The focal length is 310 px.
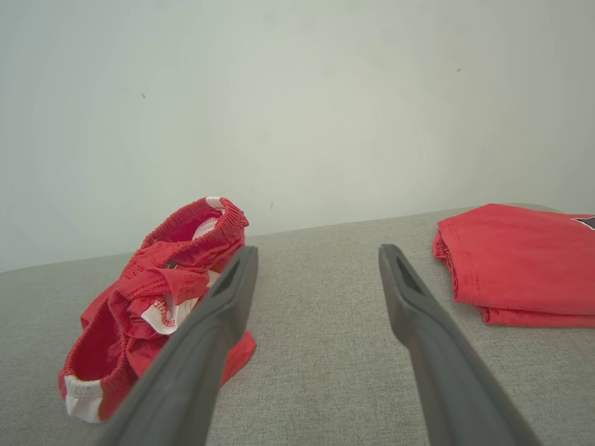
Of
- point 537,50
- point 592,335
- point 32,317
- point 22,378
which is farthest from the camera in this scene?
point 537,50

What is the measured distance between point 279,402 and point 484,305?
180mm

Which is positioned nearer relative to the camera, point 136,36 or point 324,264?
point 324,264

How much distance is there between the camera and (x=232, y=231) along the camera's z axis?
27.8 cm

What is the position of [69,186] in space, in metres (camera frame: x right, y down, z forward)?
(-0.473, -0.076, 0.679)

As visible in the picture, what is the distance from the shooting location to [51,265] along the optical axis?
520mm

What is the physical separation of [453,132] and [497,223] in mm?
318

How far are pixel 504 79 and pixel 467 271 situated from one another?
0.48 metres

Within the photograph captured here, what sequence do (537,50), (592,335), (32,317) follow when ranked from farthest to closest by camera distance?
(537,50) > (32,317) > (592,335)

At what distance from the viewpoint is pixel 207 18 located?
555 millimetres

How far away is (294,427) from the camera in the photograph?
19.4 cm

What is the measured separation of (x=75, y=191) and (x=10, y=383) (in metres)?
0.50

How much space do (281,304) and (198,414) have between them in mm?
251

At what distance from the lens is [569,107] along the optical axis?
0.54 metres

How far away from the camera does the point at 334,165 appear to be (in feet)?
2.04

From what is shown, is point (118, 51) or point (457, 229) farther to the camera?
point (118, 51)

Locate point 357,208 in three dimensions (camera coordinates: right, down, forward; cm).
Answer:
(13.0, -3.2, 64.8)

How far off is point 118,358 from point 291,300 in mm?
152

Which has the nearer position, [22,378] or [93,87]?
[22,378]

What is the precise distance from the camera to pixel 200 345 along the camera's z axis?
0.07 meters

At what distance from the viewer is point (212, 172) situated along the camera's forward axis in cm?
64.8

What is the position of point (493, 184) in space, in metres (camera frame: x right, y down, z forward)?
(0.411, -0.083, 0.604)

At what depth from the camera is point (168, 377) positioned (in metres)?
0.06
